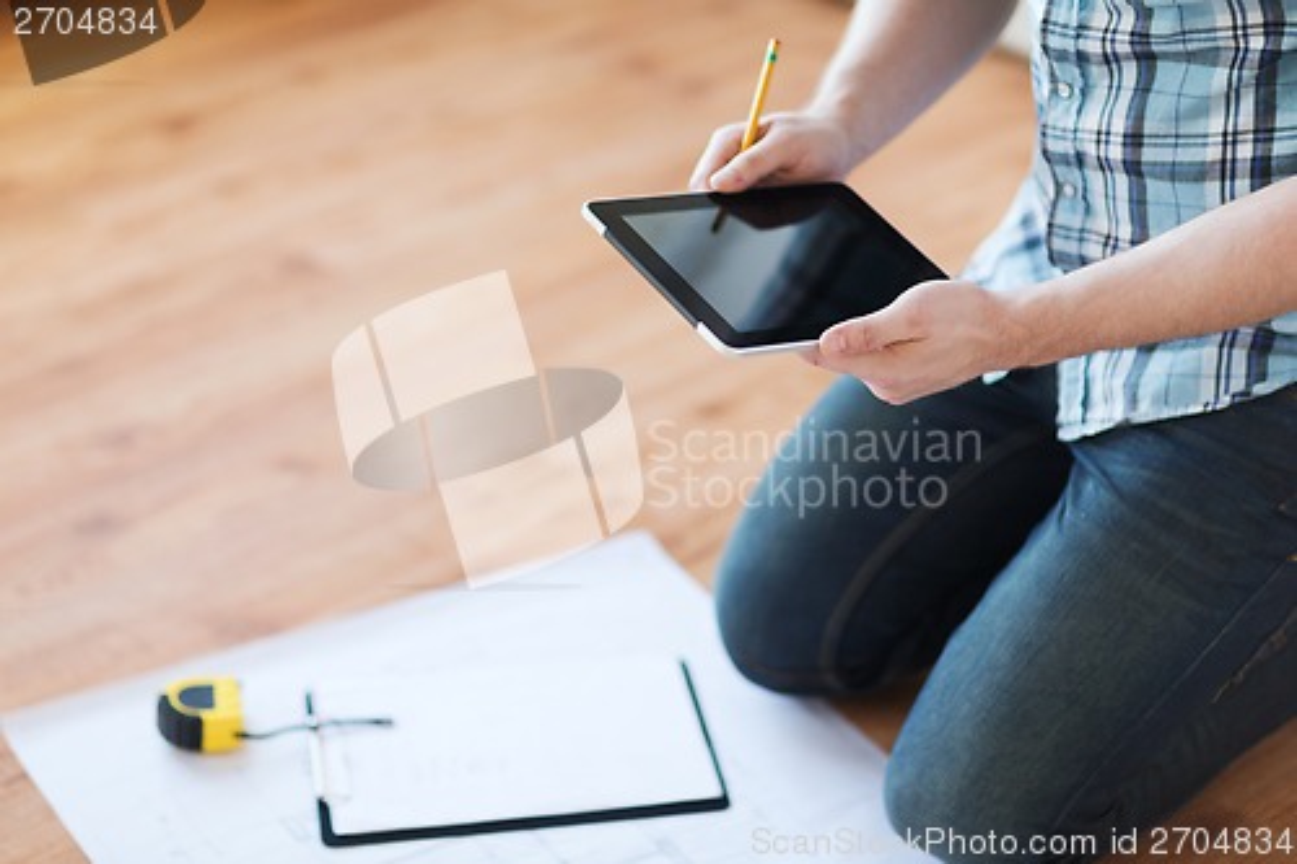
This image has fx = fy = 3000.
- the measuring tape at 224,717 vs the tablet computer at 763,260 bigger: the tablet computer
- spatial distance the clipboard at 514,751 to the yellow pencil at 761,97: 0.5 meters
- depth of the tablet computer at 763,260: 2.0 meters
